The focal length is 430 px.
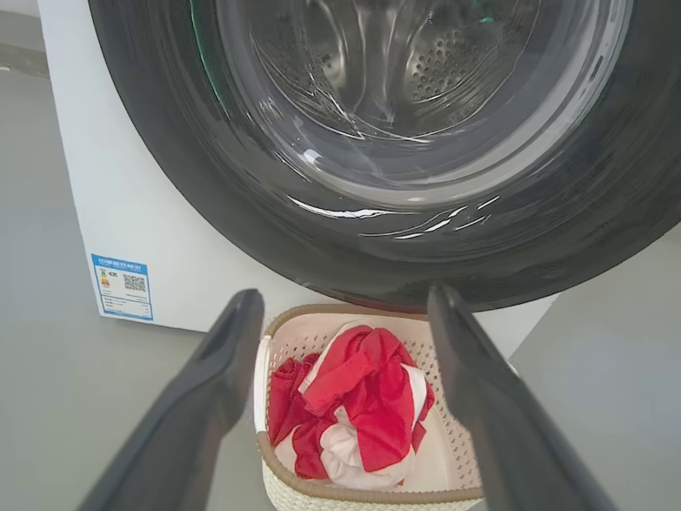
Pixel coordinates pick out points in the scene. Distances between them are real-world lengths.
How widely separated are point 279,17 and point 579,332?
73.7cm

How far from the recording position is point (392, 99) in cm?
40.9

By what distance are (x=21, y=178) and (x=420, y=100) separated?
77.5cm

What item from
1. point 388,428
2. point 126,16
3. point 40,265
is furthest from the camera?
point 40,265

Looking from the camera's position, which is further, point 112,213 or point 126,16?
point 112,213

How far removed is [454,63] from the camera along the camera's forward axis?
1.252 ft

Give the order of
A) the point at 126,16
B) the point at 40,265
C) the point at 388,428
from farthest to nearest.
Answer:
the point at 40,265 → the point at 388,428 → the point at 126,16

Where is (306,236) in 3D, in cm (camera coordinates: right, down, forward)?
(-3.3, -1.9, 42.5)

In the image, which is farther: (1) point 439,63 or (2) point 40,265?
(2) point 40,265

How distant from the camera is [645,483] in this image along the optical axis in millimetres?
568

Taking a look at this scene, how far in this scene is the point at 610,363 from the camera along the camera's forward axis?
0.731 metres

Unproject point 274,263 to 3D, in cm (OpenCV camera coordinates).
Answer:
(-6.5, 0.8, 42.1)

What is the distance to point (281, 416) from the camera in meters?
0.496

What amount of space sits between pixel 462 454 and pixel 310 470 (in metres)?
0.182

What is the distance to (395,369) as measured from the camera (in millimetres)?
463

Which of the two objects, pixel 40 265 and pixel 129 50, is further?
pixel 40 265

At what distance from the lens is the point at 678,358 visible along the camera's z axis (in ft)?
2.554

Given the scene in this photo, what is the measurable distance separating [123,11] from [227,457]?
0.457 metres

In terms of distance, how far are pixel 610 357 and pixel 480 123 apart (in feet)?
1.900

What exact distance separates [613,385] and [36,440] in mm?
817

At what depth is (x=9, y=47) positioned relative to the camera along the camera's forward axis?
988 millimetres

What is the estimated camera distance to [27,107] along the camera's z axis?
3.133ft

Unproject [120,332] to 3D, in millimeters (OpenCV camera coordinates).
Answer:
(-301, 107, 585)
